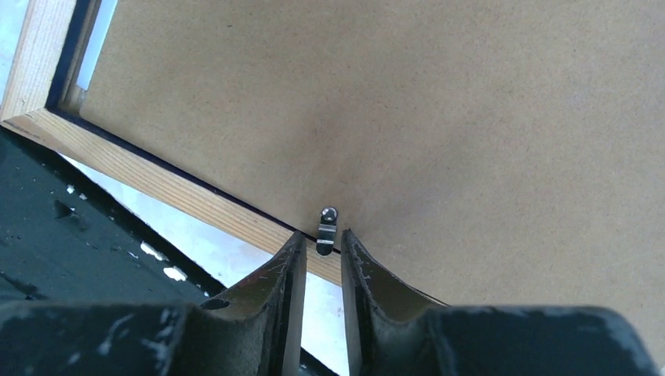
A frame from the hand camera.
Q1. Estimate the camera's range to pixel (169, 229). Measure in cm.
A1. ~17.1 centimeters

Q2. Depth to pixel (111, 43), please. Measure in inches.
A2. ~5.3 inches

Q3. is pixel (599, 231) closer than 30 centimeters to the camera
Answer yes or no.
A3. Yes

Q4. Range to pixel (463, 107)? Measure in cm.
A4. ~14.3 centimeters

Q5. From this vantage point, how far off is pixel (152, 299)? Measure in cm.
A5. ~17.9 centimeters

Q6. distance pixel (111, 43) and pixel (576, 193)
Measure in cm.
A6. ~21.1 centimeters

